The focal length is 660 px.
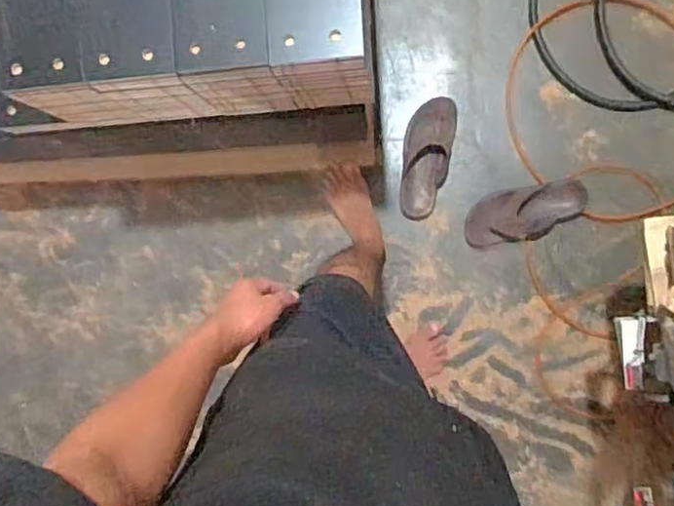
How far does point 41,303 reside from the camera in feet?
5.12

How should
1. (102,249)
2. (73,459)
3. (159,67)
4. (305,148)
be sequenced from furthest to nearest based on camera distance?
(102,249), (305,148), (159,67), (73,459)

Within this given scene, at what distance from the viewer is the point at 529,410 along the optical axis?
4.644 feet

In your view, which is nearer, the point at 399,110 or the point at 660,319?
the point at 660,319

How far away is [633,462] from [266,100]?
3.391 ft

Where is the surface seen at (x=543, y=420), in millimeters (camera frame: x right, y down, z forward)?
(446, 361, 1409)

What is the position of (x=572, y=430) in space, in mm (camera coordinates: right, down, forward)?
(502, 378, 1393)

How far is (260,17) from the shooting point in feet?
2.94

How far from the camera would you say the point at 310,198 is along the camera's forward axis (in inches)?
57.27

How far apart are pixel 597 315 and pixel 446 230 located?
0.36 metres

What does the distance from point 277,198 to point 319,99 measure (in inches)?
16.57

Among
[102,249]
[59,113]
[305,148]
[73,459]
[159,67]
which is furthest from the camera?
[102,249]

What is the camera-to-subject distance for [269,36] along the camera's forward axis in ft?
2.94

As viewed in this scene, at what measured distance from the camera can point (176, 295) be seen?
1479mm

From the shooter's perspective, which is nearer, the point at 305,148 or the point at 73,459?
the point at 73,459

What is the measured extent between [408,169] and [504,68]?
29.5 cm

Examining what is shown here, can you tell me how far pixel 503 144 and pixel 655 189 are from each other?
12.92 inches

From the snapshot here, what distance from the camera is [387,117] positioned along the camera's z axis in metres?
1.45

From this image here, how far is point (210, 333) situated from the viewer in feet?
2.01

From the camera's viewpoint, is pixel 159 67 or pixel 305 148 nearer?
pixel 159 67

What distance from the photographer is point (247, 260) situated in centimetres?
146.5

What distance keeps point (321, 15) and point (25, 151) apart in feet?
2.33

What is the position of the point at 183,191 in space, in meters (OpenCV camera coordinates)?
(-0.345, -0.138, 1.480)
